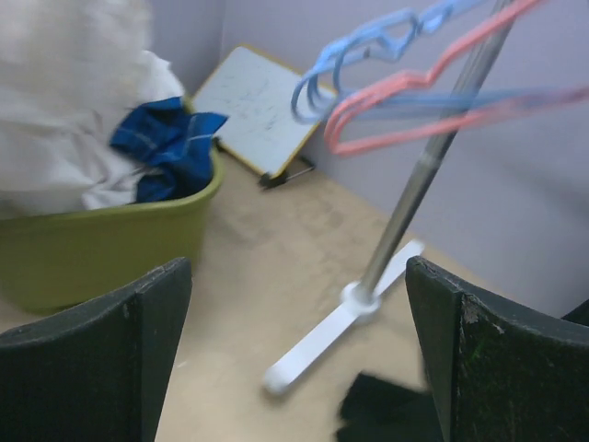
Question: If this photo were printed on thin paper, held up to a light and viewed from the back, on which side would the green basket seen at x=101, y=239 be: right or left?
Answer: right

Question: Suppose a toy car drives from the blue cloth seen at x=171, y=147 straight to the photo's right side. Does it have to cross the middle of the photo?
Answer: yes

